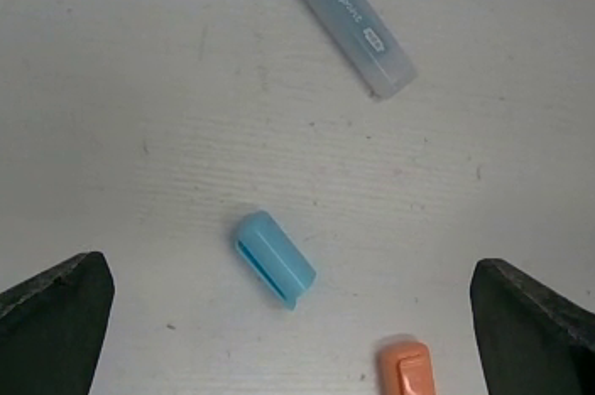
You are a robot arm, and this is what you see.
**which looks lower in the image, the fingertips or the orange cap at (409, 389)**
In the image, the orange cap at (409, 389) appears lower than the fingertips.

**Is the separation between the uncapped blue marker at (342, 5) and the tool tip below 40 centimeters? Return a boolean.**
true

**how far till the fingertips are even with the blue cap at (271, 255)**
8 centimeters more.

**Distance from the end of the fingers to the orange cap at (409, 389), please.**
The orange cap at (409, 389) is 19 centimeters away.

